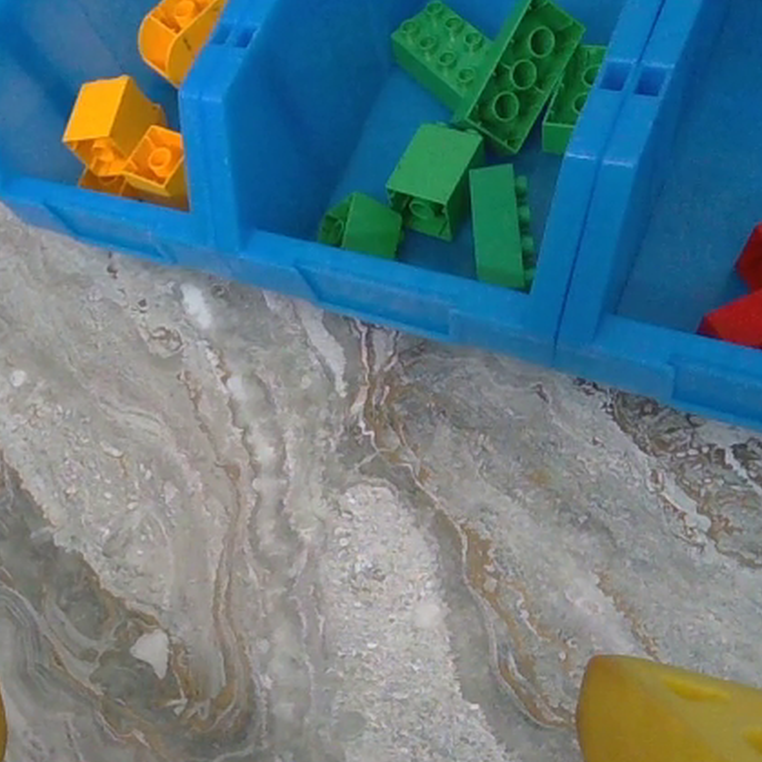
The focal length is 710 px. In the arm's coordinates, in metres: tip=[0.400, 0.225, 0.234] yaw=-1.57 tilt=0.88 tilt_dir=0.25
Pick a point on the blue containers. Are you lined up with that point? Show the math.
Blue containers: at (391, 299)
Where the gripper would land if lowered straight down: (449, 714)
Gap right in the image ≈ -0.002 m
Gap up in the image ≈ 0.162 m
Image right, in the arm's axes = (cos(yaw), sin(yaw)) = (cos(-1.57), sin(-1.57)) = (0.001, -1.000)
Image up, in the arm's axes = (-sin(yaw), cos(yaw)) = (1.000, 0.001)
Move = gap right × image right + gap up × image up = -0.002 × (0.001, -1.000) + 0.162 × (1.000, 0.001) = (0.162, 0.002) m
New position = tip + move = (0.400, 0.225) + (0.162, 0.002) = (0.562, 0.227) m
Length of the move = √(0.162² + 0.002²) = 0.162 m
Lined up (within 0.02 m)? 0.162 ≥ 0.02, so no
